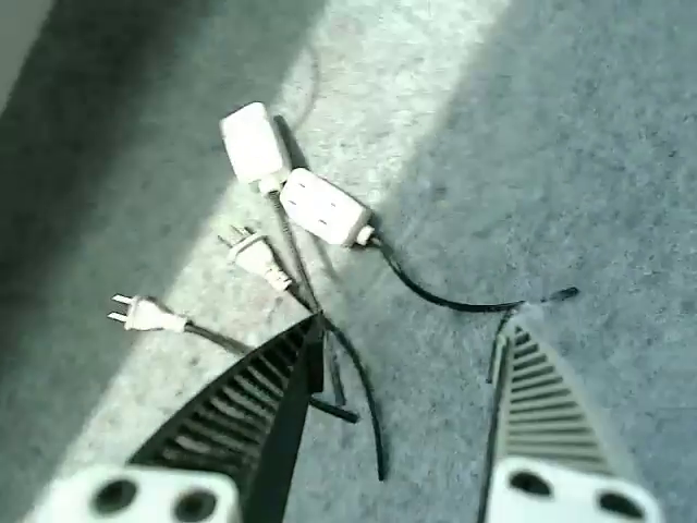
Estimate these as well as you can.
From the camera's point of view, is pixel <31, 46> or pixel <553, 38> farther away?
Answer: pixel <31, 46>
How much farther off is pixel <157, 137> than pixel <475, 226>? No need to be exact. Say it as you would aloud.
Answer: four centimetres
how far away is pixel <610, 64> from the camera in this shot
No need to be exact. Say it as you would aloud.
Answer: twenty-six centimetres
